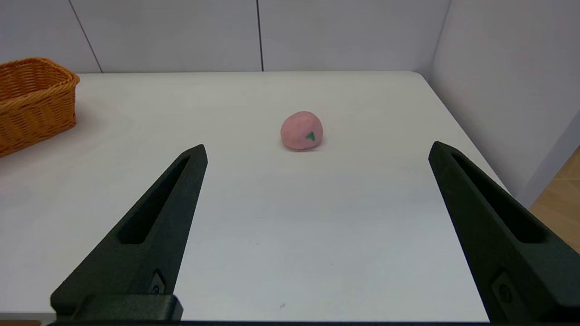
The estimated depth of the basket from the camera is 42.5 centimetres.
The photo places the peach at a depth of 40.9 centimetres.
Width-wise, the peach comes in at 6.2 centimetres.
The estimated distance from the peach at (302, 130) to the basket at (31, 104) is 39.7 centimetres.
